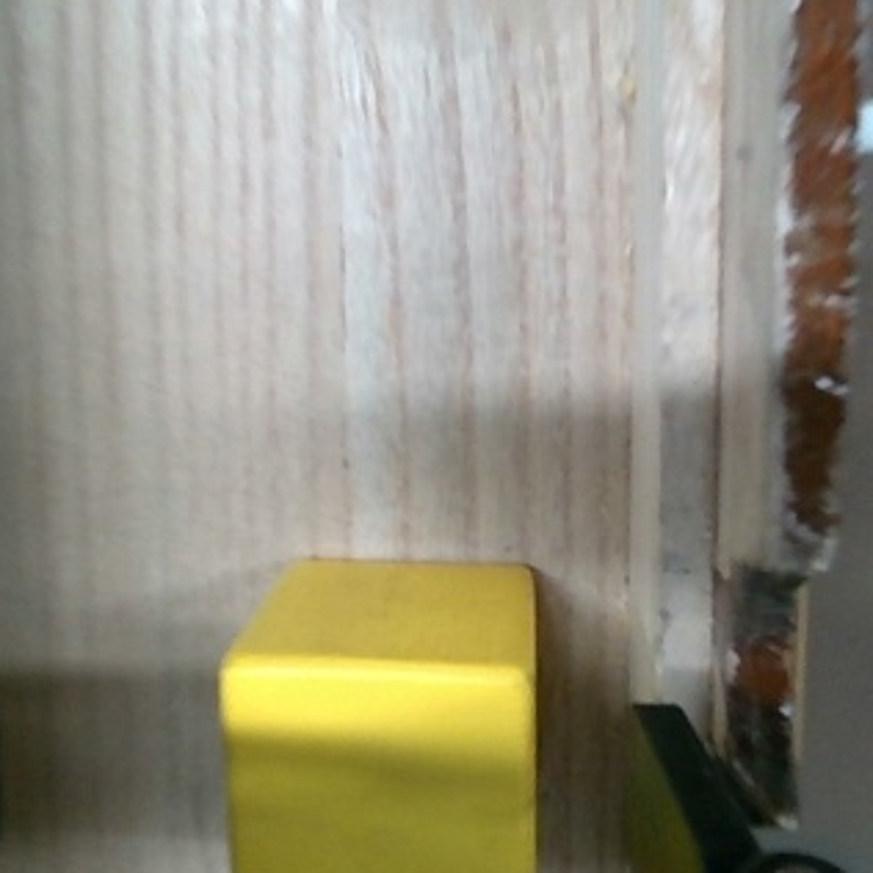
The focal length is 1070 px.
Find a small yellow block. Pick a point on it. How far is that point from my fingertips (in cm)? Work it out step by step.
Where the fingertips would meet: at (323, 730), depth ≈ 16.4 cm
Small yellow block: at (377, 683), depth ≈ 16.5 cm
Forward = object depth − fingertip depth = 16.5 − 16.4 = 0.1 cm
Right of the fingertips ≈ 0.8 cm
Down from the fingertips ≈ -0.7 cm
Distance = √(forward² + right² + down²) = √(0.1² + 0.8² + (-0.7)²) = 1.1 cm
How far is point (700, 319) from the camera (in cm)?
15.2
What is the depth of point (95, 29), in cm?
20.7
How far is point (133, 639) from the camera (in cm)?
22.4
